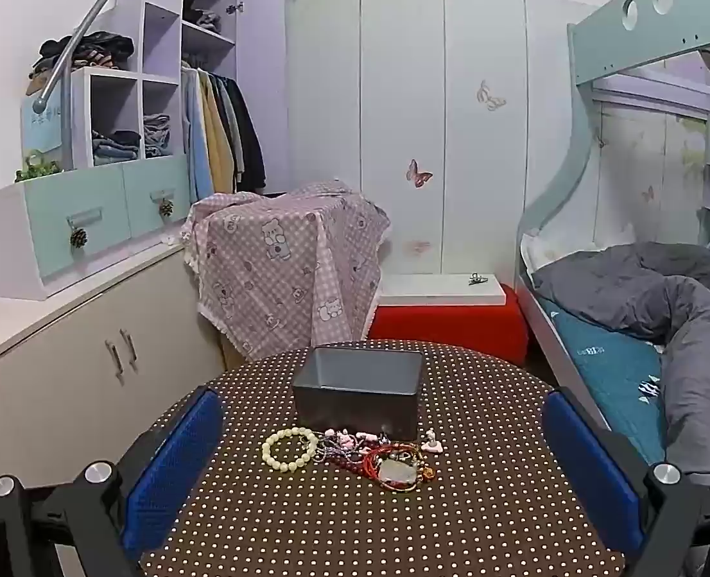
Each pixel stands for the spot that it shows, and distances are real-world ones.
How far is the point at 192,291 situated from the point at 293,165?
880 millimetres

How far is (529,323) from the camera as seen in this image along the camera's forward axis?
1.607 meters

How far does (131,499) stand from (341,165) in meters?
1.876

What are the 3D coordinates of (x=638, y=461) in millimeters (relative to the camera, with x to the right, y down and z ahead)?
(62, 39, 65)

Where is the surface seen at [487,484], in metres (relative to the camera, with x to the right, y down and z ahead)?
(0.130, 0.198, 0.349)

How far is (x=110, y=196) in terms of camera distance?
962mm

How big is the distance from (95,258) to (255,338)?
609 mm

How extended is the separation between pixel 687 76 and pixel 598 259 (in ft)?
3.821

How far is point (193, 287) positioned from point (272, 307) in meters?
0.286

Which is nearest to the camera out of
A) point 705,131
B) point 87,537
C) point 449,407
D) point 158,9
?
point 87,537

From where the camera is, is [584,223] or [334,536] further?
[584,223]

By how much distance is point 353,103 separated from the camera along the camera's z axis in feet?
5.638

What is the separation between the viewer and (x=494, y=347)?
64.79 inches

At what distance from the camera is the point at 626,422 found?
2.438ft

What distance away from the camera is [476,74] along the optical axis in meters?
1.576

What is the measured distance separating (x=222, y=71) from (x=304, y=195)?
812mm

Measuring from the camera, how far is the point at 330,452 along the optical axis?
0.411m

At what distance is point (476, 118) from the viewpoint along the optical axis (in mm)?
1654

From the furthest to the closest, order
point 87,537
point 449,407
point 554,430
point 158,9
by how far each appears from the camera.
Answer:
point 158,9 > point 449,407 > point 554,430 > point 87,537

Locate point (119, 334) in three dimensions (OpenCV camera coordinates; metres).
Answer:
(-0.621, 0.123, 0.908)

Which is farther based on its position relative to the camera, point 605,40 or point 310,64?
point 310,64

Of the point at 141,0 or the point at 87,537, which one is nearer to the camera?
the point at 87,537

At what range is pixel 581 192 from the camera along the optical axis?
166.4cm
